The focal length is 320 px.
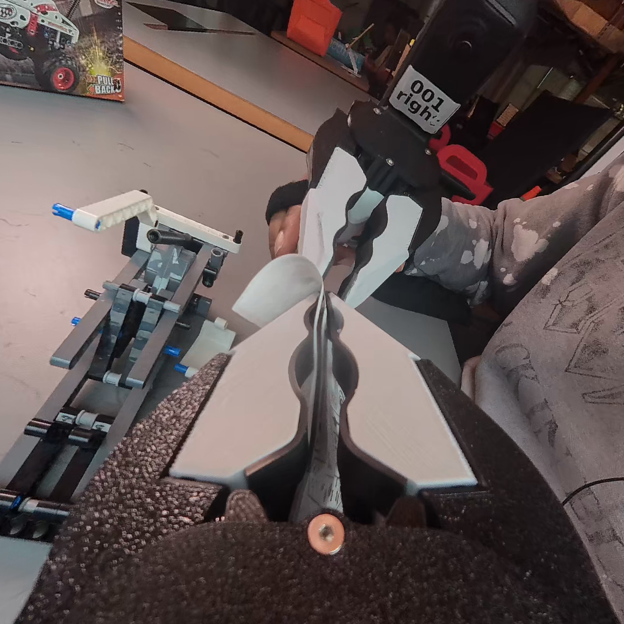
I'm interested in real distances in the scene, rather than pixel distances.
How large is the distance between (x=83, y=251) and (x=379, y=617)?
0.294 meters

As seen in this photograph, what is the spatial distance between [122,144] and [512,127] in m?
1.314

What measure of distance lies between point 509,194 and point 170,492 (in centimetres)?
115.4

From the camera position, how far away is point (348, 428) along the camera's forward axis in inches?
2.85

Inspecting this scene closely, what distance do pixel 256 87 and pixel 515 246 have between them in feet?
2.067

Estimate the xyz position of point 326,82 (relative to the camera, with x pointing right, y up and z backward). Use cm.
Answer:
(5.8, 83.1, -121.3)

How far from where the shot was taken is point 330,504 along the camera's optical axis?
0.408 ft

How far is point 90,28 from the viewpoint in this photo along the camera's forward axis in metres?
0.392

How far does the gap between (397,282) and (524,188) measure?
32.20 inches

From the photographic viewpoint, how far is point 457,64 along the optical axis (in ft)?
0.587

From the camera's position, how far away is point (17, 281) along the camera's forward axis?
0.705 feet

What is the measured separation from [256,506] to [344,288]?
117 mm

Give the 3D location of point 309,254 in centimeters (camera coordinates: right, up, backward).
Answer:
(-0.1, 2.8, -16.1)

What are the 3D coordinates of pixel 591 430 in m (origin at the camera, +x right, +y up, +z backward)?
(0.182, -0.078, -0.195)

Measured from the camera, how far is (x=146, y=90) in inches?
21.08

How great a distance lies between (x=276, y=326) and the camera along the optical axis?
4.35 inches

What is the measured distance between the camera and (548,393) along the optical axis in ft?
0.755

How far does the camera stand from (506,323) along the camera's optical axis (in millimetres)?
309
